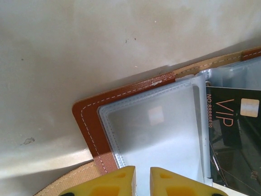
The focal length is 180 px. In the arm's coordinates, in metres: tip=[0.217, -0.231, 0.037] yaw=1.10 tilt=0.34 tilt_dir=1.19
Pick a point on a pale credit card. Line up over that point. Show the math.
Pale credit card: at (156, 115)
Going straight down, the gripper lands at: (133, 155)
Error right in the image ≈ 0.014 m
Error up in the image ≈ 0.025 m
Image right, in the arm's axes = (cos(yaw), sin(yaw)) = (cos(1.10), sin(1.10)) = (0.454, 0.891)
Image up, in the arm's axes = (-sin(yaw), cos(yaw)) = (-0.891, 0.454)
Move = error right × image right + error up × image up = 0.014 × (0.454, 0.891) + 0.025 × (-0.891, 0.454) = (-0.016, 0.024) m
Target = tip + move = (0.217, -0.231) + (-0.016, 0.024) = (0.201, -0.207) m
Distance to move = √((-0.016)² + 0.024²) = 0.029 m
Lined up to begin with (within 0.02 m)? 0.029 ≥ 0.02, so no
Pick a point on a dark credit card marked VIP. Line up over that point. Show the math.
Dark credit card marked VIP: at (246, 136)
Going straight down, the gripper lands at: (133, 155)
Error right in the image ≈ 0.060 m
Error up in the image ≈ 0.016 m
Image right, in the arm's axes = (cos(yaw), sin(yaw)) = (cos(1.10), sin(1.10)) = (0.454, 0.891)
Image up, in the arm's axes = (-sin(yaw), cos(yaw)) = (-0.891, 0.454)
Move = error right × image right + error up × image up = 0.060 × (0.454, 0.891) + 0.016 × (-0.891, 0.454) = (0.013, 0.061) m
Target = tip + move = (0.217, -0.231) + (0.013, 0.061) = (0.230, -0.170) m
Distance to move = √(0.013² + 0.061²) = 0.062 m
Lined up to begin with (within 0.02 m)? 0.062 ≥ 0.02, so no
